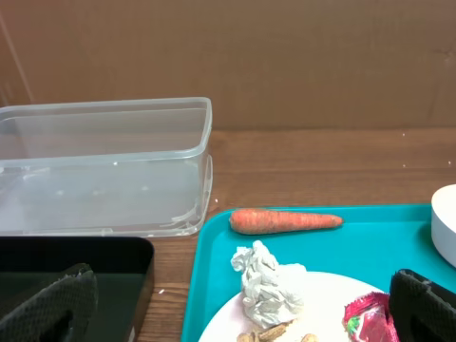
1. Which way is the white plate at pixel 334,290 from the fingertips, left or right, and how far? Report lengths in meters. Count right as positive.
0.080
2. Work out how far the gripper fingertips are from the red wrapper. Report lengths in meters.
0.182
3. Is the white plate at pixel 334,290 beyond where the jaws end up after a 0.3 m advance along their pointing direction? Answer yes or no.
no
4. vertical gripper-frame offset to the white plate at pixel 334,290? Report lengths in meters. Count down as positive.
0.141
